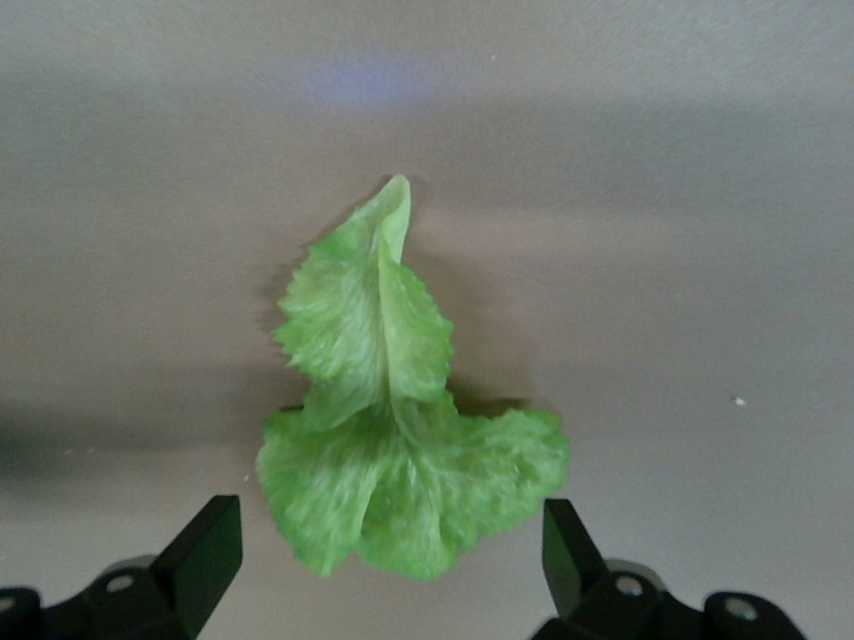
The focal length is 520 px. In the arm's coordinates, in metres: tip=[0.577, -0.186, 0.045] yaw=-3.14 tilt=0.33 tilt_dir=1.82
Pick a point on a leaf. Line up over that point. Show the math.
Leaf: pixel (380, 402)
Spot straight below the gripper: (392, 438)
Gap right in the picture ≈ -0.003 m
Gap up in the picture ≈ 0.017 m
Picture right, in the arm's axes = (cos(yaw), sin(yaw)) = (cos(-3.14), sin(-3.14)) = (-1.000, -0.002)
Picture up, in the arm's axes = (-sin(yaw), cos(yaw)) = (0.002, -1.000)
Move = gap right * picture right + gap up * picture up = -0.003 * (-1.000, -0.002) + 0.017 * (0.002, -1.000) = (0.003, -0.017) m
Target = tip + move = (0.577, -0.186) + (0.003, -0.017) = (0.580, -0.203) m
Length of the move = sqrt(0.003^2 + (-0.017)^2) = 0.017 m
Lined up already (within 0.02 m)? 0.017 < 0.02, so yes
